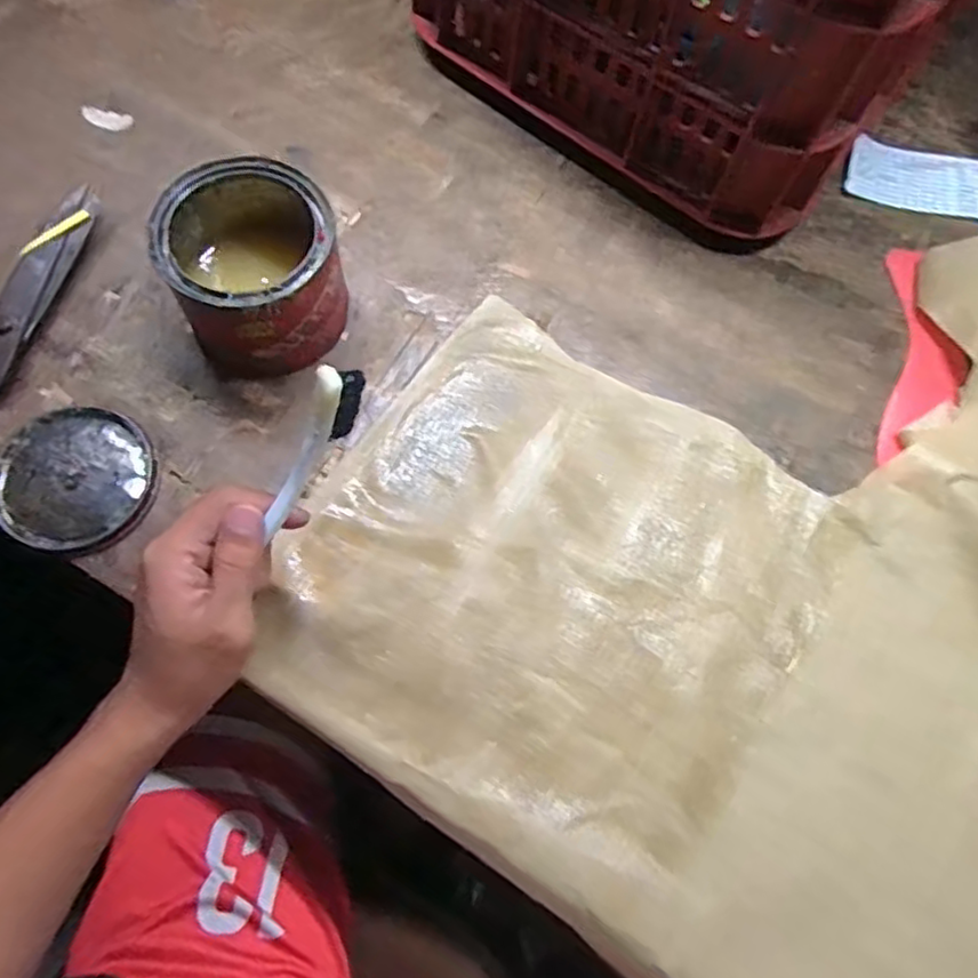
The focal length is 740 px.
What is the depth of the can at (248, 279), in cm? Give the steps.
Opposite edges: (249, 154), (249, 378)
Actual span ≈ 14.4 cm
Apparent span = 378 - 154 = 224 px
Depth = focal length · actual span / apparent span = 740 · 14.4 / 224 = 47.6 cm
